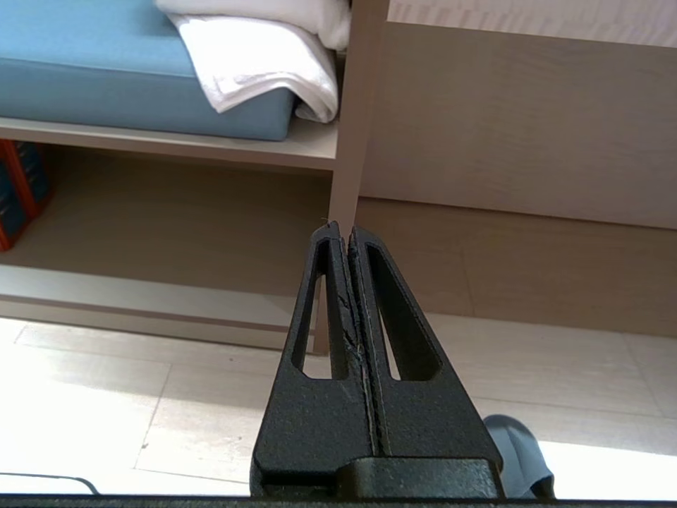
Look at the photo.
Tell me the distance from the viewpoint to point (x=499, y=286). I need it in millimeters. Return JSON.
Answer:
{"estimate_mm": 1062}
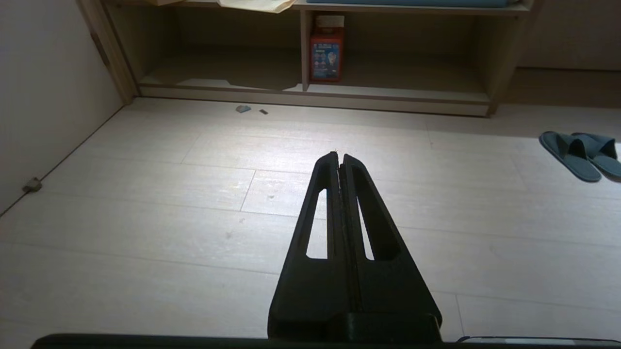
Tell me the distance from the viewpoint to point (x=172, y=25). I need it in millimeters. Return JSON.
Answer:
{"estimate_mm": 1677}
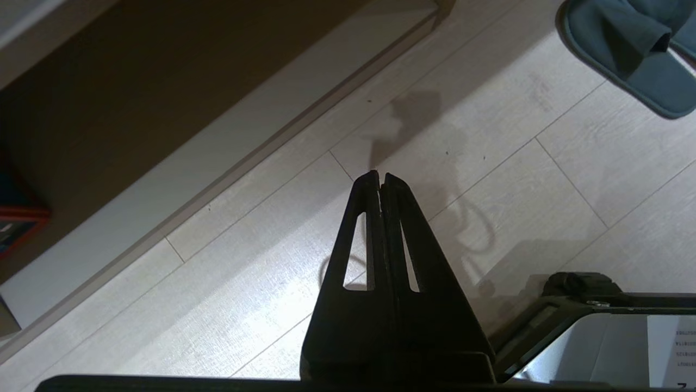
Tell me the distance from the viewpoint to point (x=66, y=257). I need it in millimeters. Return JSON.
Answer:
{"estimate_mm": 519}
